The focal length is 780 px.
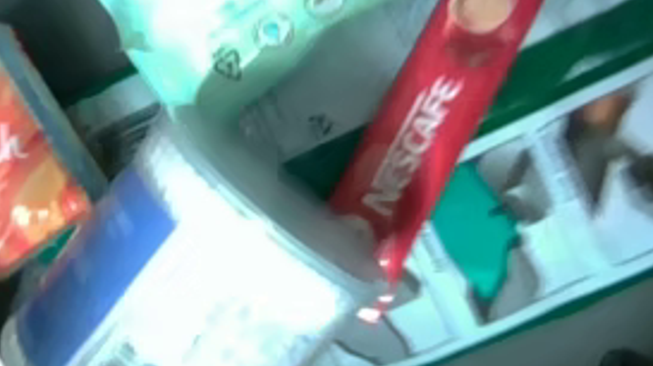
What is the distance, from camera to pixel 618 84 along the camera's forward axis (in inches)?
10.46

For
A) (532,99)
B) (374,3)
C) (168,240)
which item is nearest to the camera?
(168,240)

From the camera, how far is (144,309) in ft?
0.628

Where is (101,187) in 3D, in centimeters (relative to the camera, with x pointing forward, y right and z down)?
(24.8, -7.4, 0.2)

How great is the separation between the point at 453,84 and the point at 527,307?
0.254 feet

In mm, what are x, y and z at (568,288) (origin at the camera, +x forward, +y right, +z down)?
(271, 77, 33)

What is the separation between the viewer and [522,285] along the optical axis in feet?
0.882

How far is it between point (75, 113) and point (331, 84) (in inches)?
3.49

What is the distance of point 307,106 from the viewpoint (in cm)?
26.0

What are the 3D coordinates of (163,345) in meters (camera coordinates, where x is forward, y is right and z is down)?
(0.193, -0.041, 0.040)

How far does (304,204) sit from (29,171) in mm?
85

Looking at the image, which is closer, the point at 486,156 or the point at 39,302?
the point at 39,302

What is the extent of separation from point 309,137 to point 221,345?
9.0 cm

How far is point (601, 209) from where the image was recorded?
0.882 feet

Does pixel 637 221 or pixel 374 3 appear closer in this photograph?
pixel 374 3

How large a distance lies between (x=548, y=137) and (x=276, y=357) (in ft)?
0.399

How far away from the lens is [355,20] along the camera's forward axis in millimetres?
258

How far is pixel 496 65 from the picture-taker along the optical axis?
0.829 ft

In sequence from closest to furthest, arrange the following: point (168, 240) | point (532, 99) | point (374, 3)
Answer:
1. point (168, 240)
2. point (374, 3)
3. point (532, 99)

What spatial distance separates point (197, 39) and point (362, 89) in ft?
0.187

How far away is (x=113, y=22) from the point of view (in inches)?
10.35

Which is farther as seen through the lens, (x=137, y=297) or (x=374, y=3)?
(x=374, y=3)

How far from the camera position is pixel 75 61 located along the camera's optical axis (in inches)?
10.43
